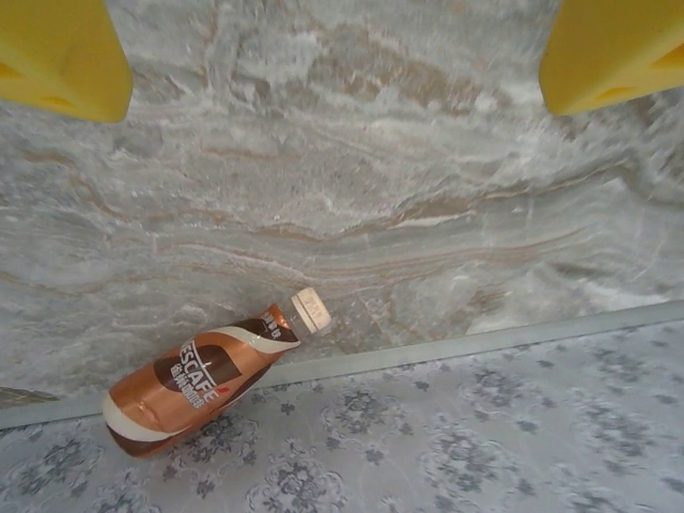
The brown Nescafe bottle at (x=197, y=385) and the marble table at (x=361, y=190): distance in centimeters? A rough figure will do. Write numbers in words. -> eighteen centimetres
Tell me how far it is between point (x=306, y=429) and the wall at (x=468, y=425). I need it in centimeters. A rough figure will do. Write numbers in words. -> twelve centimetres
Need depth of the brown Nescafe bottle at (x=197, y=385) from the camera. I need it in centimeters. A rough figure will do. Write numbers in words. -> twenty-eight centimetres
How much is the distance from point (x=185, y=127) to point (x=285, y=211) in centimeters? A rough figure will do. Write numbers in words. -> nine centimetres
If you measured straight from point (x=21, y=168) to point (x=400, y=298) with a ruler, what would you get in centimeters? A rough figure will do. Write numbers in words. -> twenty-eight centimetres
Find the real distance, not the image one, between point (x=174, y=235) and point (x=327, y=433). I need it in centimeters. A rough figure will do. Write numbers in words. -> nineteen centimetres
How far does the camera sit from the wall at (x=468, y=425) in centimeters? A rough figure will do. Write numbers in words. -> thirty-one centimetres
